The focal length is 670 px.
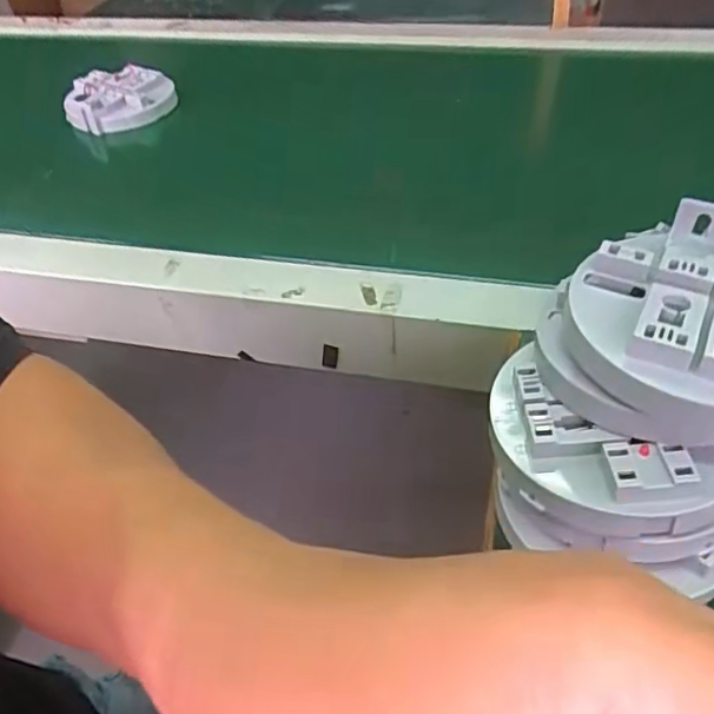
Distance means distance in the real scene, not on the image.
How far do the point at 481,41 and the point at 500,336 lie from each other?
0.495 meters

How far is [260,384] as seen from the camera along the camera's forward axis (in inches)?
18.99

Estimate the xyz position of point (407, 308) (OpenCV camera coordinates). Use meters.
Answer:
(0.030, -0.029, 0.400)

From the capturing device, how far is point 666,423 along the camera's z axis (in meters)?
0.243

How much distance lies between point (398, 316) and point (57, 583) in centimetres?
25.1

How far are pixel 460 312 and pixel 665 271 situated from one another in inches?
5.67

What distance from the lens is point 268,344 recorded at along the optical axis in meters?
0.453

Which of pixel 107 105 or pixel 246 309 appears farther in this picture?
pixel 107 105

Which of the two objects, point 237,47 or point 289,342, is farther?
point 237,47

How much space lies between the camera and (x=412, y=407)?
45.8cm

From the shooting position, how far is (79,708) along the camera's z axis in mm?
359

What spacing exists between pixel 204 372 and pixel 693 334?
34.0cm

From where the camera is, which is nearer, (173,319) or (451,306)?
(451,306)

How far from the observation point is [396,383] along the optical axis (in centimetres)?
44.6

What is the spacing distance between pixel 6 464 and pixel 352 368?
10.01 inches

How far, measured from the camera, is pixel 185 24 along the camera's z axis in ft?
2.969

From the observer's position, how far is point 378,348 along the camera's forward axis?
0.424 m

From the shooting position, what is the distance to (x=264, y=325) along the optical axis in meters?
0.440

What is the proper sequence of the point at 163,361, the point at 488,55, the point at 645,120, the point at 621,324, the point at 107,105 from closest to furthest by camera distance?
the point at 621,324 < the point at 163,361 < the point at 107,105 < the point at 488,55 < the point at 645,120

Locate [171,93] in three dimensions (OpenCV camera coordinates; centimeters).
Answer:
(-17.3, -24.5, 62.2)

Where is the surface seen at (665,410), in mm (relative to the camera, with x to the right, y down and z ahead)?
(110, 19, 239)

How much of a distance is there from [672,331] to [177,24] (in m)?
0.913

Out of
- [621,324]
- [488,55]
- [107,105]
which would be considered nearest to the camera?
[621,324]
